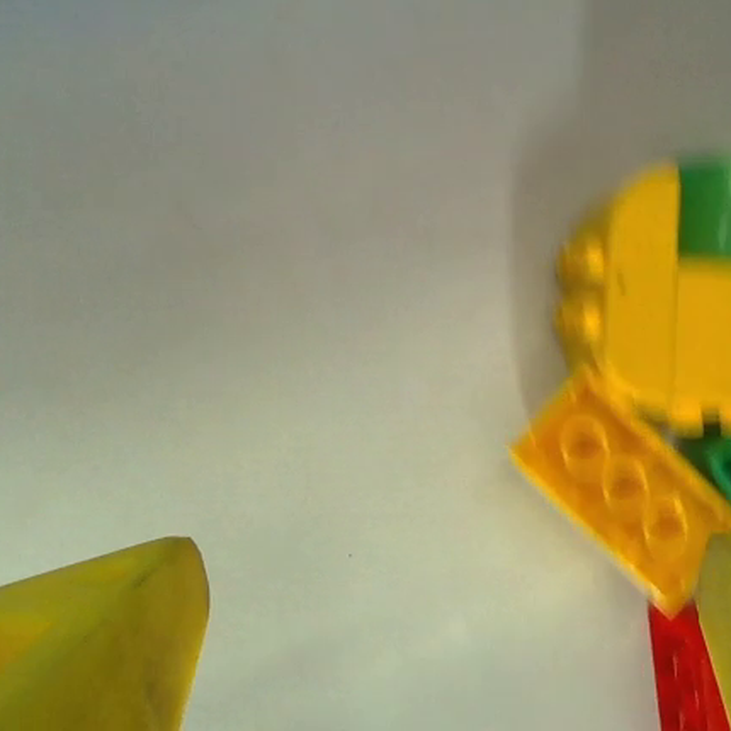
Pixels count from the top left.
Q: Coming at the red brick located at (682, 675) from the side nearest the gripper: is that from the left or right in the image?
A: left
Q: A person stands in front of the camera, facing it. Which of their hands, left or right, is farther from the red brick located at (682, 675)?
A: right
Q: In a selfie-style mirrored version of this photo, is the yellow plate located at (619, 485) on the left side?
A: yes
